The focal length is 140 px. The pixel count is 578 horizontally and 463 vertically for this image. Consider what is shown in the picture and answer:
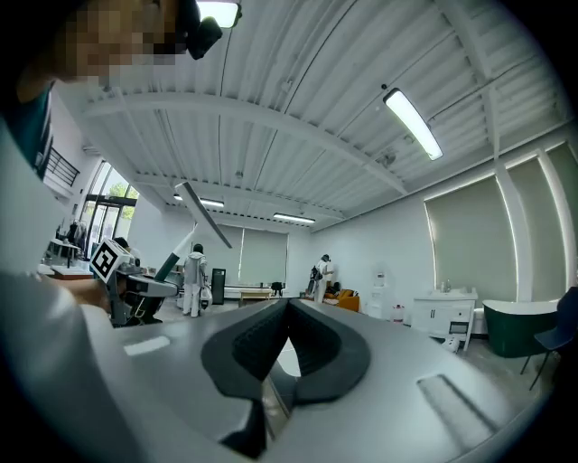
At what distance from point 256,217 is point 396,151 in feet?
15.632

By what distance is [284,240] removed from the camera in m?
5.670

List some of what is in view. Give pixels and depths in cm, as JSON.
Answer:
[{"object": "squeegee", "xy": [200, 212], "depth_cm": 23.9}]

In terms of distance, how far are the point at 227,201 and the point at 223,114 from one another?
2908mm

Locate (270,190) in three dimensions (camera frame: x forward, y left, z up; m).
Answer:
(3.156, 0.423, 0.963)

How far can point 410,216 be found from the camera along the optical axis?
2500 millimetres

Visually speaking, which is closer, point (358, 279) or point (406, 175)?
point (406, 175)

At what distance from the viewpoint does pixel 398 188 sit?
227.8 cm

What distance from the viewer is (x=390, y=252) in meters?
2.840

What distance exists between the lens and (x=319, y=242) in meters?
5.470

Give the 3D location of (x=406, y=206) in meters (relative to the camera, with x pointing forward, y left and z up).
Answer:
(2.595, -2.783, 0.570)

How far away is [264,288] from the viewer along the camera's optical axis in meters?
5.004

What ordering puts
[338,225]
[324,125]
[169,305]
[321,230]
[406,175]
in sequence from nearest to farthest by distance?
[324,125] → [406,175] → [169,305] → [338,225] → [321,230]

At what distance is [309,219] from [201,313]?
151.01 inches

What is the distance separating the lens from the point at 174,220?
4.129 meters

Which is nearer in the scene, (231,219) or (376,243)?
(376,243)

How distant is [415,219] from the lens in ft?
7.802

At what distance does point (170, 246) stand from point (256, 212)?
3.342m
